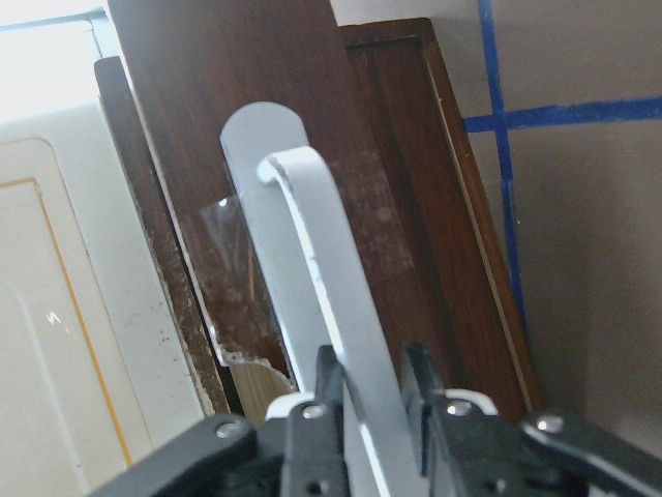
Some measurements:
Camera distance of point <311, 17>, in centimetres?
18.9 cm or so.
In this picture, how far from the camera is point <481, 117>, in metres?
0.298 m or so.
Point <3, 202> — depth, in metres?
Depth: 0.228 m.
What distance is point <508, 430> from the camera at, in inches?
I'd say 4.3 in.
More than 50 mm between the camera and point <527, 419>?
Yes
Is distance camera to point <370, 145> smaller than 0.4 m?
Yes
